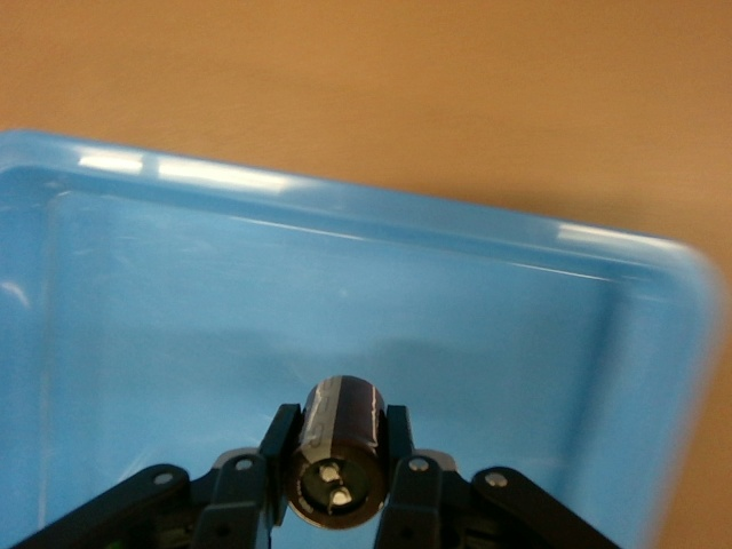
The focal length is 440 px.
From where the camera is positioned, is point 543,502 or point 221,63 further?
point 221,63

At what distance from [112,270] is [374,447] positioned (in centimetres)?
15.9

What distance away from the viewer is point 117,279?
0.213 metres

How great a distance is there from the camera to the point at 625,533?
9.08 inches

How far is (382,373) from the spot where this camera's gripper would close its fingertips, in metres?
0.066

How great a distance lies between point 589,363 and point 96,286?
250 mm

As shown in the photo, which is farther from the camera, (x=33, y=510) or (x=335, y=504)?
(x=33, y=510)

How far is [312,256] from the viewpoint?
0.702 feet

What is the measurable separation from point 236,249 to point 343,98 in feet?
0.283

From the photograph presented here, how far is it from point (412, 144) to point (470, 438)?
0.504 ft

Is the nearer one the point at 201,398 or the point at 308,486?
the point at 308,486

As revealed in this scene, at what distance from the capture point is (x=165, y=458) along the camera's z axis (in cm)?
23.2

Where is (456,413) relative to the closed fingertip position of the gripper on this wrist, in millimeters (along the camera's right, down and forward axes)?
(56, 8, 67)

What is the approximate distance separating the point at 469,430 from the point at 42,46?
271 millimetres

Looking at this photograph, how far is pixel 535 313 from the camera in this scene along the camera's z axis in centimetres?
22.2

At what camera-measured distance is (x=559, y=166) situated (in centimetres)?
20.9

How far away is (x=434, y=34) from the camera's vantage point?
19.7cm

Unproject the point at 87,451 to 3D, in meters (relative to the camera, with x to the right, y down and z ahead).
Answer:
(-0.147, 0.090, 0.229)

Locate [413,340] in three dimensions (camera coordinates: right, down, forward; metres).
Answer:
(0.022, 0.031, 0.223)

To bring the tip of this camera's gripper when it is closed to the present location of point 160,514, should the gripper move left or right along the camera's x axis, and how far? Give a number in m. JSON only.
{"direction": "left", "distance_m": 0.038}

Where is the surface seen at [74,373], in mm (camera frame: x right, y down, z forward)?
(-148, 47, 221)

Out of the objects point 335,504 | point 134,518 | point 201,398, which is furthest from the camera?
point 201,398

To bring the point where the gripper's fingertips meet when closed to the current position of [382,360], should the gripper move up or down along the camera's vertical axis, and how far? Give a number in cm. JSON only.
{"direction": "up", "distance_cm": 2.1}

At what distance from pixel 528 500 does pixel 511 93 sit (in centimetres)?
17.2

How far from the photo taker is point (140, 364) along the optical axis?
222 mm

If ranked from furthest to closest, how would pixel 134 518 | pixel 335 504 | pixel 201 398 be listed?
pixel 201 398 → pixel 335 504 → pixel 134 518

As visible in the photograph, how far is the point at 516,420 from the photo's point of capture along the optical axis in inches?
9.18
